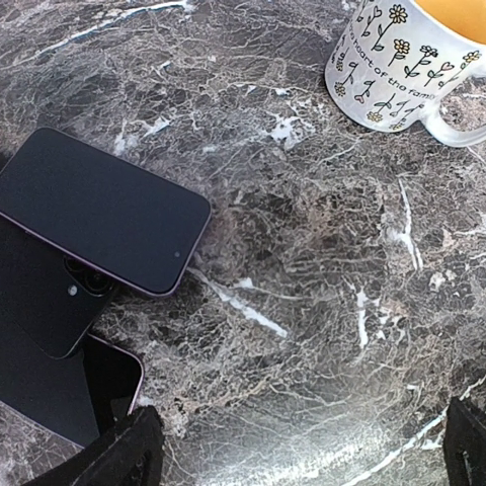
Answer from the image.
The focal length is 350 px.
**Looking through the gripper camera, what's the vertical distance between the gripper's aim line and the black phone located at (126, 222)? Reply in plain English.**
Measured in the wrist cam image, the black phone located at (126, 222)'s vertical distance from the end effector's aim line is 2 centimetres up.

**how much to nudge the hand left or right for the black phone located at (126, 222)
Reply in plain English.**
Lining my fingers up with the black phone located at (126, 222) takes a sideways move of 10 centimetres left.

**The black phone located at (126, 222): still ahead of the fingertips after they advance 6 centimetres in the direction they face?**
Yes

